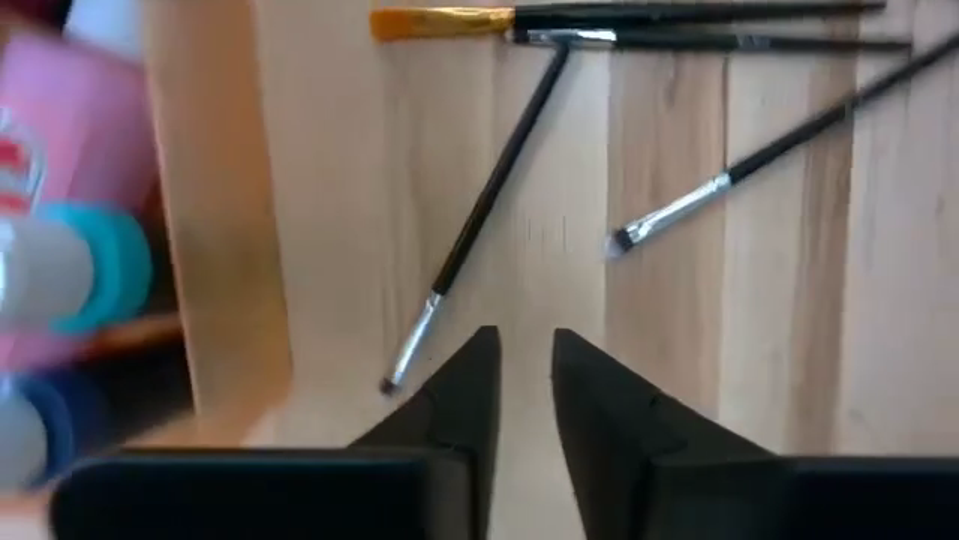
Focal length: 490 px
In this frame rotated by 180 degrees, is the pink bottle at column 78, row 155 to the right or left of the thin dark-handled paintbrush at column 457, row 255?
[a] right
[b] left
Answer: a
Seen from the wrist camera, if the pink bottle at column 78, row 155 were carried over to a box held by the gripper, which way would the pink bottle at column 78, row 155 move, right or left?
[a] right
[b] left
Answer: a
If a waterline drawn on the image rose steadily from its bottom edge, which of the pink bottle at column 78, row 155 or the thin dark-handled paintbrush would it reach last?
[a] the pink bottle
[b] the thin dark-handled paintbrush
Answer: a
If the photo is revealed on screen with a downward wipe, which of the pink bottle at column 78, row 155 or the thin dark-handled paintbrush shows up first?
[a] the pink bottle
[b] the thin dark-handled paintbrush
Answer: a
